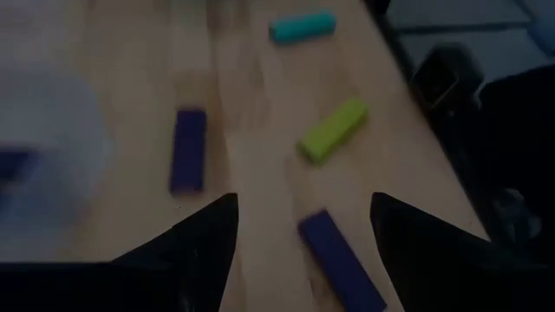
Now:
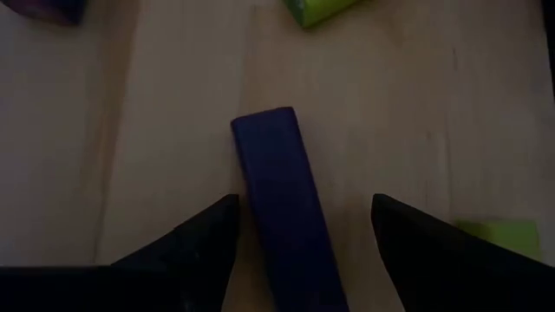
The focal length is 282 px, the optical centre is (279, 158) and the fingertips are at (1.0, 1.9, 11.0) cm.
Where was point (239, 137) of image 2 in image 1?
[304, 229]
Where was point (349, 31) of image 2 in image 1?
[338, 161]
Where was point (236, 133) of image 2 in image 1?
[301, 230]
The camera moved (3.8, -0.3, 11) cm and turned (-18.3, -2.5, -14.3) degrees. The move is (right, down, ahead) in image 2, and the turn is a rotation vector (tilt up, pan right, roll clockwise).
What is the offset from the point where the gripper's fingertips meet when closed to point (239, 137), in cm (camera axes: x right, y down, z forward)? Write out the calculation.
In image 1: (304, 229)
Lens distortion: small
Corrected for the turn = (304, 229) rotated by (18.3, 2.5, 14.3) degrees = (309, 144)
Parallax in x = 309 - 239 = 70 px
Pixels from centre = 309 - 279 = 30 px
Depth = (focal length * move right - pixels from centre * move ahead) / parallax = (282 * 3.8 - 30 * 11) / 70 = (1071.6 - 330) / 70 = 741.6 / 70 = 10.6 cm
Right of the camera = (x - centre x) * depth / focal length = (239 - 279) * 10.6 / 282 = -1.5 cm
Down from the camera = (y - centre y) * depth / focal length = (137 - 158) * 10.6 / 282 = -0.8 cm
Offset = (right, down, depth) - fingertips = (-1.5, -0.8, 10.6) - (1.0, 1.9, 11.0) = (-2.5, -2.7, -0.4) cm
Between the fingers? no
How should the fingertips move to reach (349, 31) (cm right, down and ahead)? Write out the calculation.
In image 1: (338, 161)
Lens distortion: small
Corrected for the turn = (338, 161) rotated by (18.3, 2.5, 14.3) degrees = (363, 86)
Parallax in y = 86 - 31 = 55 px
Pixels from centre = 86 - 158 = -72 px
Depth = (focal length * move down - pixels from centre * move ahead) / parallax = (282 * (-0.3) - (-72) * 11) / 55 = (-84.6 - (-792)) / 55 = 707.4 / 55 = 12.9 cm
Right of the camera = (x - centre x) * depth / focal length = (349 - 279) * 12.9 / 282 = 3.2 cm
Down from the camera = (y - centre y) * depth / focal length = (31 - 158) * 12.9 / 282 = -5.8 cm
Offset = (right, down, depth) - fingertips = (3.2, -5.8, 12.9) - (1.0, 1.9, 11.0) = (2.2, -7.7, 1.9) cm
Between the fingers? no
